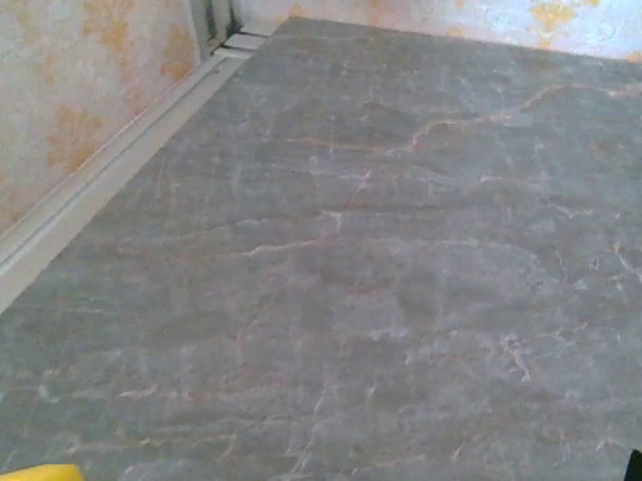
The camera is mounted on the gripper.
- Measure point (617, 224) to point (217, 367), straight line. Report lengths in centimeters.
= 21
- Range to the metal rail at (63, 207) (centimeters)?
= 32
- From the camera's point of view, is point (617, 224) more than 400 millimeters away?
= No
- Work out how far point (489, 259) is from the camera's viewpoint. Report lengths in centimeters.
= 26
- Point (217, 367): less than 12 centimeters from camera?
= No
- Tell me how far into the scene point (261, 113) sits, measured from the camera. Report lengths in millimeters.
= 370
